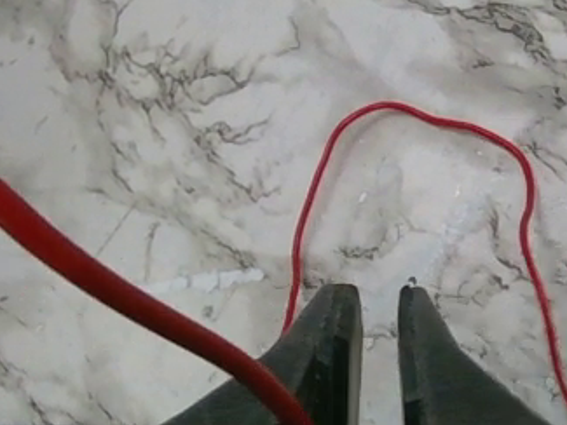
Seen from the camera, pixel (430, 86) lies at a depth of 28.6 cm.
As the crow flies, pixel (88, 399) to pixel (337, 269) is 11.6 cm.
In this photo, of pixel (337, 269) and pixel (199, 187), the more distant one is pixel (199, 187).
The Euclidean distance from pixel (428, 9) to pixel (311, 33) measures 5.3 cm.
